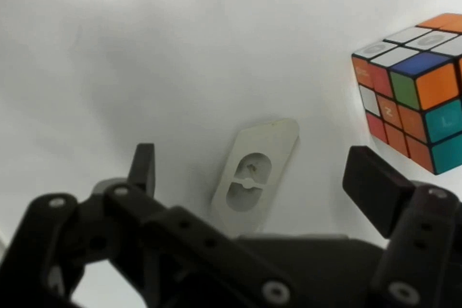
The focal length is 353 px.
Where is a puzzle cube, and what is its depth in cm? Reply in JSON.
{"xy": [436, 89], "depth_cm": 16.0}
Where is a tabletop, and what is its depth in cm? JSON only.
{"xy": [183, 67], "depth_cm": 20.6}
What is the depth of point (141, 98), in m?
0.21
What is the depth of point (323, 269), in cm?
8.5
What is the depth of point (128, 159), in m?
0.23
